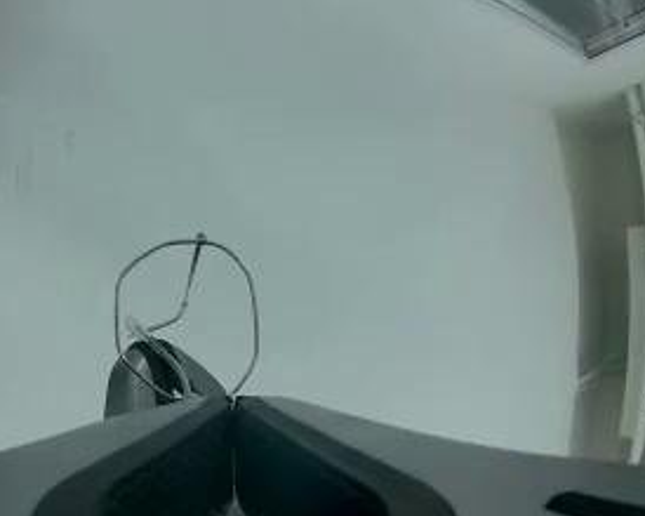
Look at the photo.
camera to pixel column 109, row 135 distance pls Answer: 20.6 inches.
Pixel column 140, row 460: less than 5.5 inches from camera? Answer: Yes.
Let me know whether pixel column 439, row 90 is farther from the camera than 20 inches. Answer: Yes.
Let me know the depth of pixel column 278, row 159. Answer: 26.3 inches.
